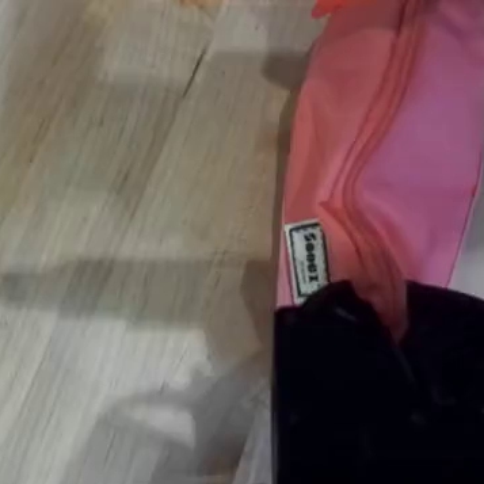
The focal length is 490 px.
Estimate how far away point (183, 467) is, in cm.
23.6
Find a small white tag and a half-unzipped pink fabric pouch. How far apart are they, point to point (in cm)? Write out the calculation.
Small white tag: at (305, 239), depth ~ 20.9 cm
Half-unzipped pink fabric pouch: at (391, 122), depth ~ 19.4 cm
Difference across the image ~ 5.6 cm
Depth difference = 20.9 - 19.4 = 1.5 cm
Total distance = sqrt(difference across the image**2 + depth difference**2) = sqrt(5.6**2 + 1.5**2) = 5.8 cm
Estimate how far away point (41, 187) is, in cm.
24.7
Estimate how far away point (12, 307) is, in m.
0.236
